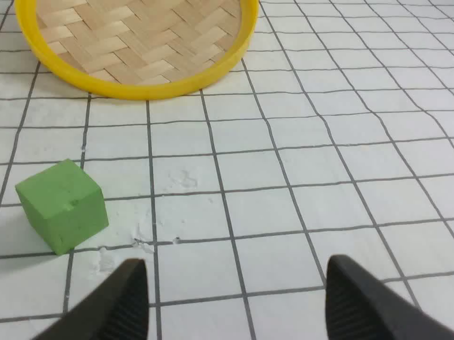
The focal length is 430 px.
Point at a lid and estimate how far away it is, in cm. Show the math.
Position in the image: (134, 42)
Opposite edges: (31, 50), (246, 50)
Size in pixels = 246 - 31 = 215 px
Physical size ≈ 17.8 cm
Depth = focal length · physical size / size in pixels = 430 · 17.8 / 215 = 35.6 cm
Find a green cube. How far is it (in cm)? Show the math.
Position in the image: (62, 204)
Opposite edges: (45, 169), (84, 241)
Size in pixels = √((84 - 45)² + (241 - 169)²) = 82 px
Physical size ≈ 4.6 cm
Depth = focal length · physical size / size in pixels = 430 · 4.6 / 82 = 24.1 cm
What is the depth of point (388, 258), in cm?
25.5
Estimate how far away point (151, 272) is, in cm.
23.9
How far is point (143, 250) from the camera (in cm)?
24.9
